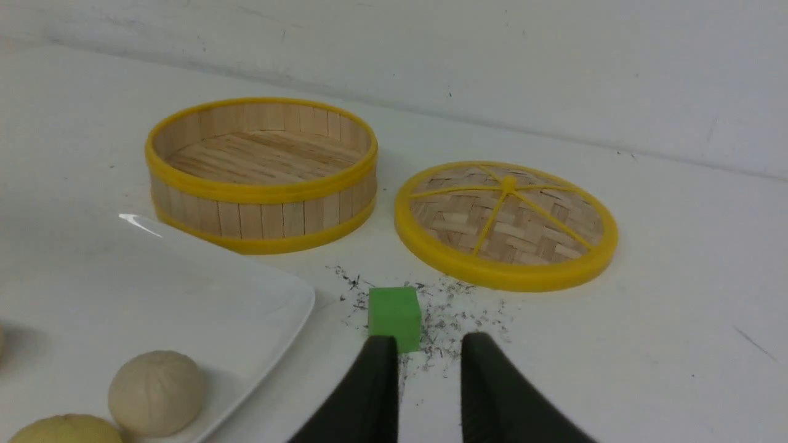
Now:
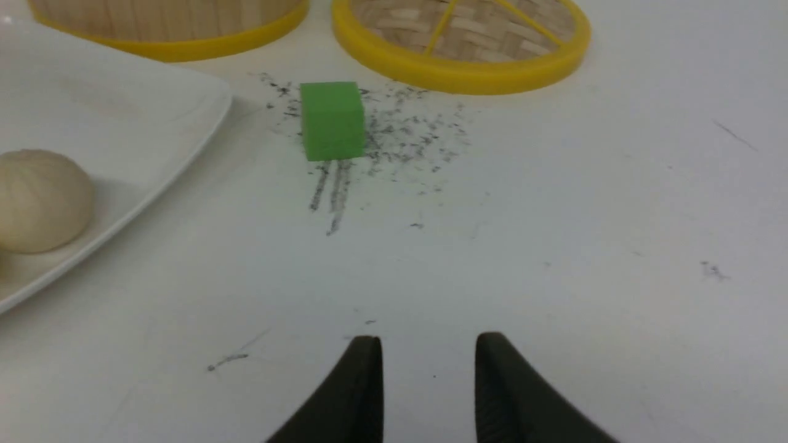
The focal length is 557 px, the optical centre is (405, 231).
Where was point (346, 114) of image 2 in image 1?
[407, 318]
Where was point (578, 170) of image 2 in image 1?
[607, 372]
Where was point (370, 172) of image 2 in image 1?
[425, 367]
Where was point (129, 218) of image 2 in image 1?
[231, 410]
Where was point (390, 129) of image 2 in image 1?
[442, 324]
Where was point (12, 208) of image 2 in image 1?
[147, 404]
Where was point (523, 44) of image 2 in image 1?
[557, 248]
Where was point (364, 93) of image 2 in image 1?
[420, 288]
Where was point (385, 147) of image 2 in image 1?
[437, 342]
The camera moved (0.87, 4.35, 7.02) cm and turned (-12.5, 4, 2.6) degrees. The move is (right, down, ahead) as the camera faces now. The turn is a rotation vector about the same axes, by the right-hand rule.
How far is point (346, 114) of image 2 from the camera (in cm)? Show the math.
Match in image 1: (407, 318)
Lens distortion: small
With the camera's turn undone = (407, 318) rotated by (12.5, -4, -2.6) degrees = (369, 196)
Parallax in y = 196 - 114 = 82 px
Pixels from centre = 196 - 231 = -35 px
Depth = (focal length × move down - pixels from centre × move ahead) / parallax = (557 × 4.35 - (-35) × 7.02) / 82 = (2422.95 - (-245.7)) / 82 = 2668.65 / 82 = 32.5 cm
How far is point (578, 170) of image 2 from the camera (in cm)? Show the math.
Match in image 1: (607, 372)
Lens distortion: small
With the camera's turn undone = (607, 372) rotated by (12.5, -4, -2.6) degrees = (562, 238)
Parallax in y = 238 - 170 = 68 px
Pixels from centre = 238 - 231 = 7 px
Depth = (focal length × move down - pixels from centre × move ahead) / parallax = (557 × 4.35 - 7 × 7.02) / 68 = (2422.95 - 49.14) / 68 = 2373.81 / 68 = 34.9 cm
